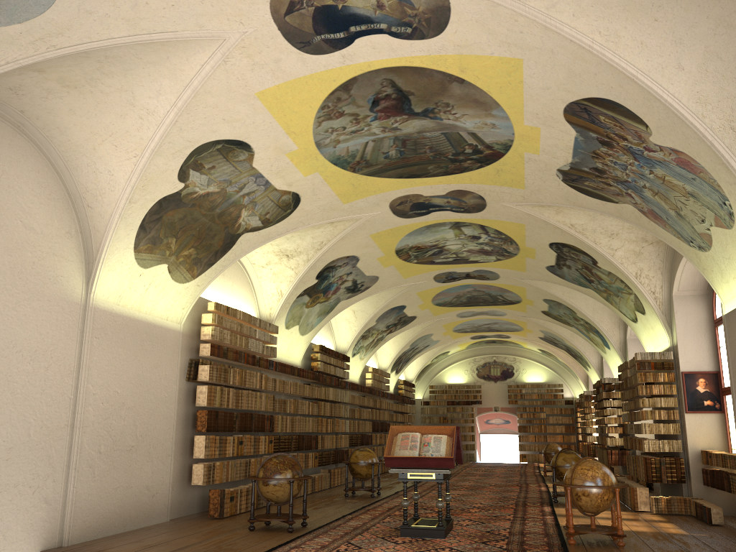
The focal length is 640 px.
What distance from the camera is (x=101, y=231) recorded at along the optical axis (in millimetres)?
11221

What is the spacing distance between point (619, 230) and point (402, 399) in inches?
889

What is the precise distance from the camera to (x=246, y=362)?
16243 millimetres

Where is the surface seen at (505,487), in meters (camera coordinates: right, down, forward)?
(4.66, 6.74, 21.58)

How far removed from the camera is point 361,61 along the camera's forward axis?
9926 millimetres

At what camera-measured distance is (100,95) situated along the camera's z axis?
965 cm

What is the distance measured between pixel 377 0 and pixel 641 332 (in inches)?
550

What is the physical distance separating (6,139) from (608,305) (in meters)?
17.0

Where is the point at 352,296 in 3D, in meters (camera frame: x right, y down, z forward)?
(-0.54, 0.27, 22.10)

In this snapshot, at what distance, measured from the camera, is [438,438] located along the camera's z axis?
1164 centimetres

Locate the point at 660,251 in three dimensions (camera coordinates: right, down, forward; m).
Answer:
(7.22, -0.93, 15.71)

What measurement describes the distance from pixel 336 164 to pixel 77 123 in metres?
5.06

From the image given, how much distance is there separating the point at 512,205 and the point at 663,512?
798cm

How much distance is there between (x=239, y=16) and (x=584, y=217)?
990cm

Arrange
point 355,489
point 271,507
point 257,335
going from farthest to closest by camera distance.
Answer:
point 355,489 → point 257,335 → point 271,507

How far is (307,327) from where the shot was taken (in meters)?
21.1

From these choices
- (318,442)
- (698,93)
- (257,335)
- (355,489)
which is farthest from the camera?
(318,442)

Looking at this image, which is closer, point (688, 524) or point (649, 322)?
point (688, 524)

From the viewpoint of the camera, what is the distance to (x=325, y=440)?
22172 millimetres

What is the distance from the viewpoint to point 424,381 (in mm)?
42791

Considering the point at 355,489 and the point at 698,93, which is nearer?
the point at 698,93

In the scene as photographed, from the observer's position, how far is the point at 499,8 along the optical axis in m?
8.33
